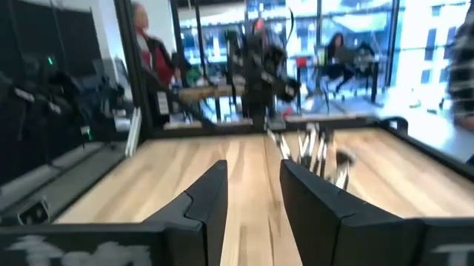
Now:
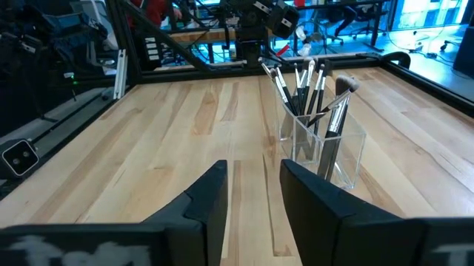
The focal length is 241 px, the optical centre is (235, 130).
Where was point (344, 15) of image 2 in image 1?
[344, 72]
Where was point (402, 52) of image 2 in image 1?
[399, 117]
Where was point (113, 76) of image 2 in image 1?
[126, 131]
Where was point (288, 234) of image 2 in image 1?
out of view
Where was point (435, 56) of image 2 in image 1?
[435, 112]
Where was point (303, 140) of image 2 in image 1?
hidden
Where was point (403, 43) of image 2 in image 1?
[402, 99]
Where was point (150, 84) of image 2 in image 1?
[160, 141]
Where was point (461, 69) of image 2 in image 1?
[462, 126]
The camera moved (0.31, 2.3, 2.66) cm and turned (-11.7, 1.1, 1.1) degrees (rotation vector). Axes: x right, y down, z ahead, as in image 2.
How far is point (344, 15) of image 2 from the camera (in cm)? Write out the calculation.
Same point in image 1: (344, 72)
Lens distortion: small
Corrected for the turn = (344, 72) rotated by (11.7, -1.1, -1.1) degrees = (345, 15)
Parallax in x = 345 - 344 = 1 px, too small to triangulate
Estimated depth ≈ 406.8 cm
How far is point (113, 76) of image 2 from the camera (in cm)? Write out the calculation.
Same point in image 1: (126, 131)
Lens distortion: small
Corrected for the turn = (126, 131) rotated by (11.7, -1.1, -1.1) degrees = (118, 83)
Parallax in y = 83 - 76 = 7 px, too small to triangulate
Estimated depth ≈ 74.3 cm
